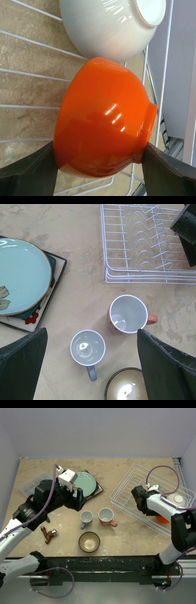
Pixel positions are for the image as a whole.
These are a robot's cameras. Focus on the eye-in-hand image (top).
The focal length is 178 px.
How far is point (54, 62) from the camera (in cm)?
20.2
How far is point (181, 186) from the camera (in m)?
0.071
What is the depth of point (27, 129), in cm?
18.7
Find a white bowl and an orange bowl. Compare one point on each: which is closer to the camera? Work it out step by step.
White bowl: pixel (111, 24), depth ≈ 15.4 cm
Orange bowl: pixel (103, 118), depth ≈ 11.1 cm
Compare the depths: 11.1 < 15.4
Closer: orange bowl
